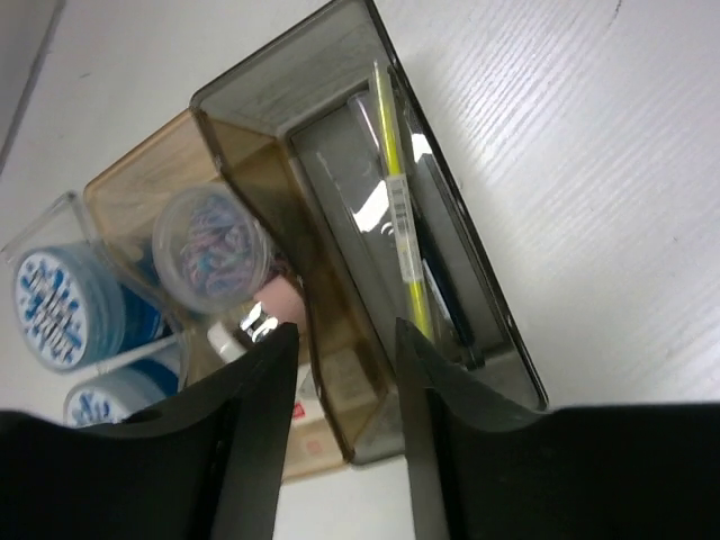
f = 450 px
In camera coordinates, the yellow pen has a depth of 206mm.
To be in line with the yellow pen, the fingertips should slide 21mm to the right.
